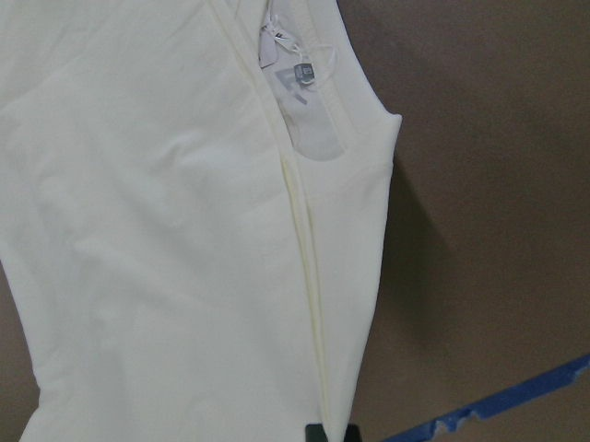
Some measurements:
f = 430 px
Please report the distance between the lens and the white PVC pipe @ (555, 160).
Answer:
I don't see the white PVC pipe anywhere in the frame.
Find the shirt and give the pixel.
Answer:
(167, 231)
